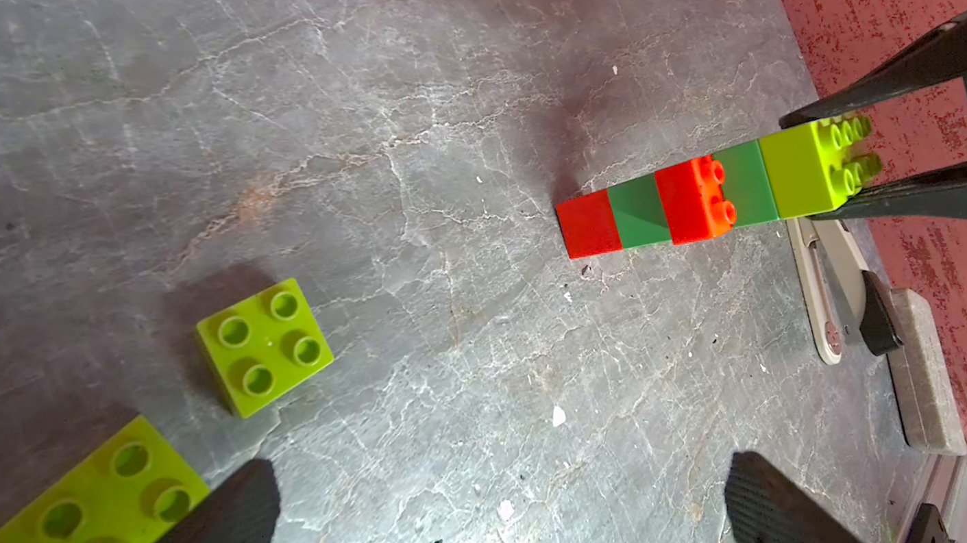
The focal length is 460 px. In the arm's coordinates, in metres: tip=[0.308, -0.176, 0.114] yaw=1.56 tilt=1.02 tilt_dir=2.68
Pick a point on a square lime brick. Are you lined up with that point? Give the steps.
Square lime brick: at (268, 350)
Where the gripper would land if lowered vertically: (343, 454)
Offset right in the image ~ -0.035 m
Offset up in the image ~ 0.031 m
Image right, in the arm's axes = (cos(yaw), sin(yaw)) = (cos(1.56), sin(1.56)) = (0.011, 1.000)
Image up, in the arm's axes = (-sin(yaw), cos(yaw)) = (-1.000, 0.011)
Move = offset right * image right + offset up * image up = -0.035 * (0.011, 1.000) + 0.031 * (-1.000, 0.011) = (-0.031, -0.035) m
New position = tip + move = (0.308, -0.176) + (-0.031, -0.035) = (0.277, -0.211) m
Distance to move = sqrt((-0.031)**2 + (-0.035)**2) = 0.047 m
Lined up (within 0.02 m)? 0.047 >= 0.02, so no
